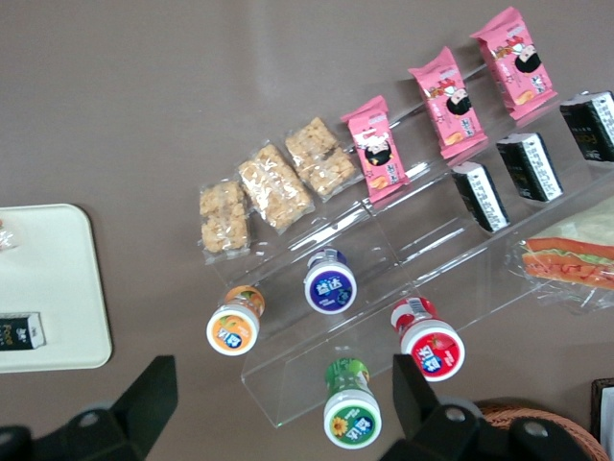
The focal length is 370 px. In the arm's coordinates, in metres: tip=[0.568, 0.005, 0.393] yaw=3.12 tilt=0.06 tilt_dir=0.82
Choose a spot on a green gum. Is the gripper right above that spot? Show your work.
Green gum: pixel (351, 408)
Going straight down, the gripper lands at: (316, 220)
Error right in the image ≈ 0.036 m
Error up in the image ≈ -0.149 m
Image right, in the arm's axes = (cos(yaw), sin(yaw)) = (cos(3.12), sin(3.12)) = (-1.000, 0.022)
Image up, in the arm's axes = (-sin(yaw), cos(yaw)) = (-0.022, -1.000)
Move = error right · image right + error up · image up = 0.036 · (-1.000, 0.022) + (-0.149) · (-0.022, -1.000) = (-0.033, 0.150) m
New position = tip + move = (0.568, 0.005) + (-0.033, 0.150) = (0.535, 0.155) m
Length of the move = √((-0.033)² + 0.150²) = 0.154 m
Lined up (within 0.02 m)? 0.154 ≥ 0.02, so no
